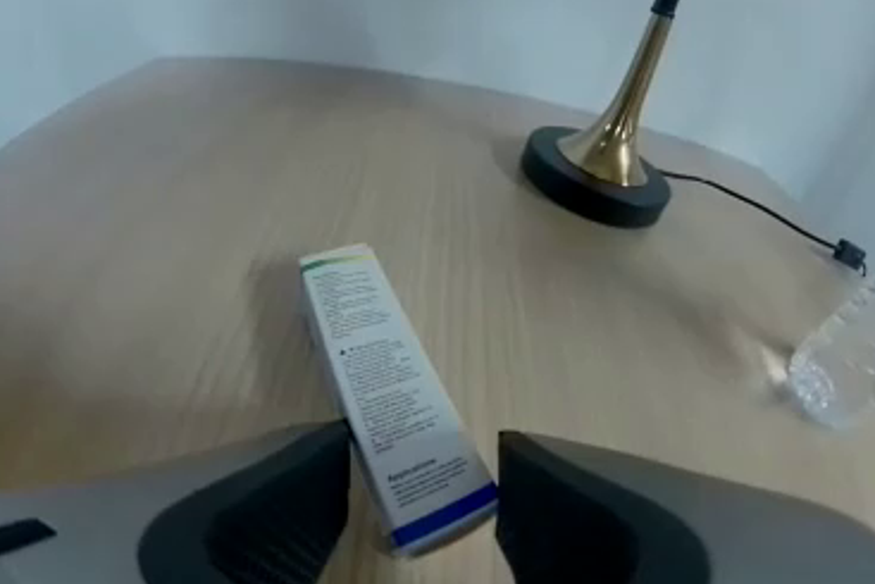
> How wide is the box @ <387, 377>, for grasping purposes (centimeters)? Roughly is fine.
Approx. 3 cm
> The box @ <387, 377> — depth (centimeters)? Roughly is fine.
Approx. 9 cm
